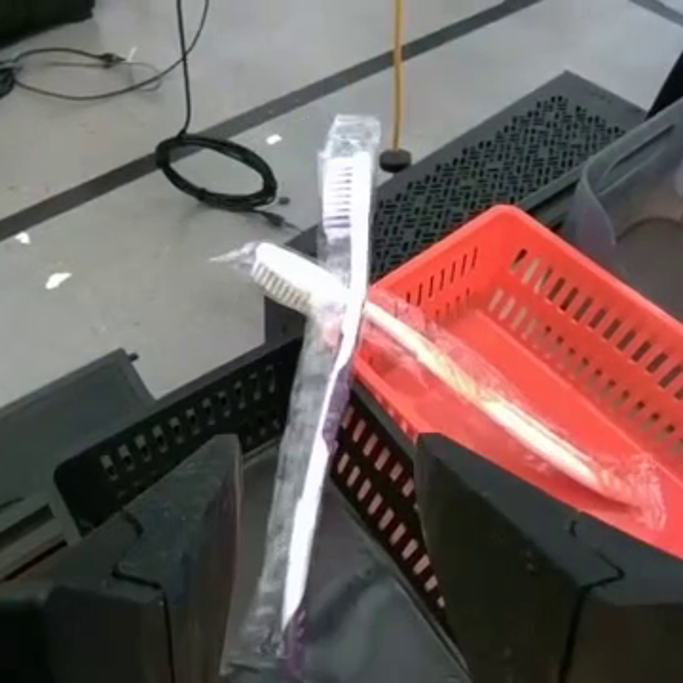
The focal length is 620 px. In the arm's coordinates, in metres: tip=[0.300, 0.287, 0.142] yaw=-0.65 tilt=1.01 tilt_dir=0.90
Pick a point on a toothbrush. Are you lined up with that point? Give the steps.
Toothbrush: pixel (296, 283)
Where the gripper would land if it went straight down: (291, 623)
Error right in the image ~ 0.003 m
Error up in the image ~ 0.104 m
Image right, in the arm's axes = (cos(yaw), sin(yaw)) = (cos(-0.65), sin(-0.65)) = (0.796, -0.605)
Image up, in the arm's axes = (-sin(yaw), cos(yaw)) = (0.605, 0.796)
Move = error right * image right + error up * image up = 0.003 * (0.796, -0.605) + 0.104 * (0.605, 0.796) = (0.065, 0.081) m
New position = tip + move = (0.300, 0.287) + (0.065, 0.081) = (0.365, 0.368) m
Length of the move = sqrt(0.065**2 + 0.081**2) = 0.104 m
Lined up (within 0.02 m)? 0.104 >= 0.02, so no
